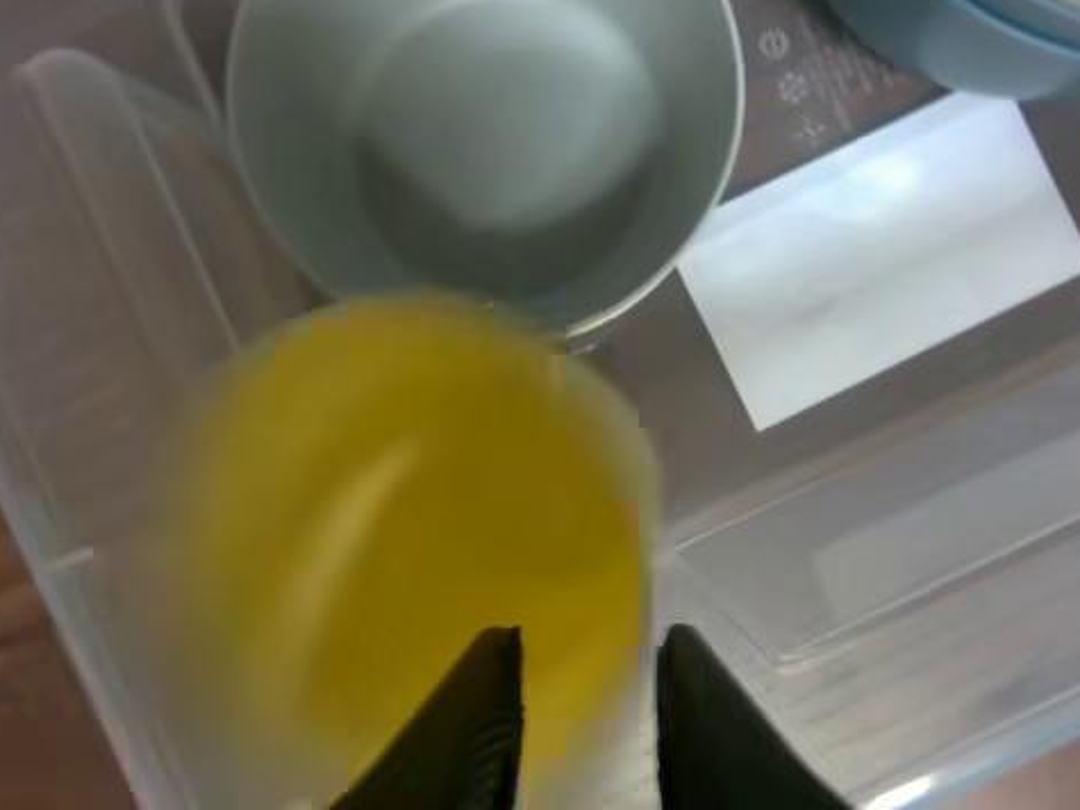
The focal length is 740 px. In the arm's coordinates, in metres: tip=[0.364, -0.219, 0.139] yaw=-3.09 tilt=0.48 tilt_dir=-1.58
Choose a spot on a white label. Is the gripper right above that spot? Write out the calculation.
White label: at (885, 251)
Where the gripper would land: (553, 515)
Offset right in the picture ≈ 0.107 m
Offset up in the picture ≈ 0.086 m
Picture right, in the arm's axes = (cos(yaw), sin(yaw)) = (cos(-3.09), sin(-3.09)) = (-0.999, -0.052)
Picture up, in the arm's axes = (-sin(yaw), cos(yaw)) = (0.052, -0.999)
Move = offset right · picture right + offset up · picture up = 0.107 · (-0.999, -0.052) + 0.086 · (0.052, -0.999) = (-0.102, -0.091) m
Target = tip + move = (0.364, -0.219) + (-0.102, -0.091) = (0.262, -0.310) m
Length of the move = √((-0.102)² + (-0.091)²) = 0.137 m
Lined up (within 0.02 m)? 0.137 ≥ 0.02, so no
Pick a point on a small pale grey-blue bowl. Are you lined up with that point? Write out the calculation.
Small pale grey-blue bowl: at (476, 128)
Where the gripper would land: (553, 515)
Offset right in the picture ≈ -0.023 m
Offset up in the picture ≈ 0.117 m
Picture right, in the arm's axes = (cos(yaw), sin(yaw)) = (cos(-3.09), sin(-3.09)) = (-0.999, -0.052)
Picture up, in the arm's axes = (-sin(yaw), cos(yaw)) = (0.052, -0.999)
Move = offset right · picture right + offset up · picture up = -0.023 · (-0.999, -0.052) + 0.117 · (0.052, -0.999) = (0.029, -0.116) m
Target = tip + move = (0.364, -0.219) + (0.029, -0.116) = (0.393, -0.335) m
Length of the move = √(0.029² + (-0.116)²) = 0.120 m
Lined up (within 0.02 m)? 0.120 ≥ 0.02, so no
